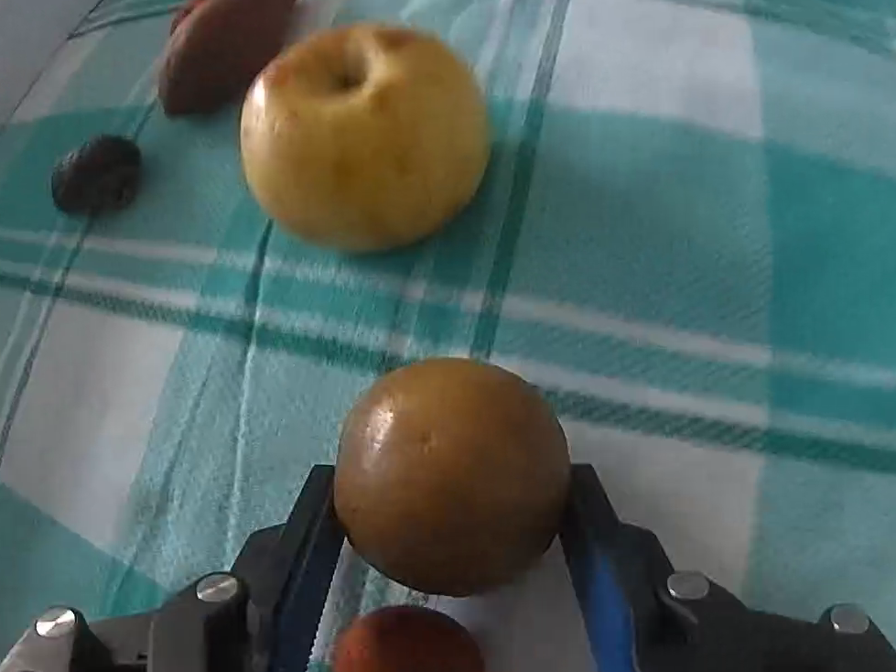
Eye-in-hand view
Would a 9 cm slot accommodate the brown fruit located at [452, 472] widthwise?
Yes.
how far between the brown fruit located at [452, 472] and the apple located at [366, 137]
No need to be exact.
Roughly 8 cm in a straight line.
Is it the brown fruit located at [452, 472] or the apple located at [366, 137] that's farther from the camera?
The farther one is the apple.
